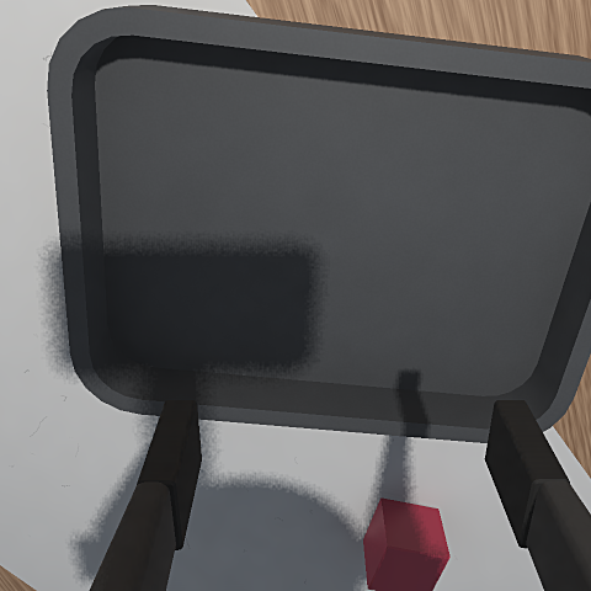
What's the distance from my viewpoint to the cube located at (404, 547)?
roughly 24.9 cm
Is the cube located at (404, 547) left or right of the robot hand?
right
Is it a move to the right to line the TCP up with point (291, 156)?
no
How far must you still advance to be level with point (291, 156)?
roughly 8.7 cm
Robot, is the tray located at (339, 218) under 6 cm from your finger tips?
no
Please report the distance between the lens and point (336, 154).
roughly 19.9 cm
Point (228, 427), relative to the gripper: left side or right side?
left
